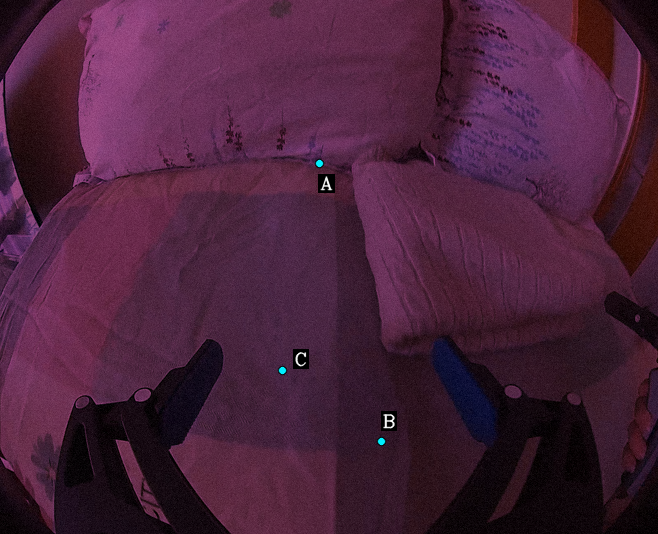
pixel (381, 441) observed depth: 115 millimeters
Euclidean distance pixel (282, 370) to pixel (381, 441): 71 millimeters
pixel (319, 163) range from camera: 289 millimeters
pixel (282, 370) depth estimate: 138 millimeters
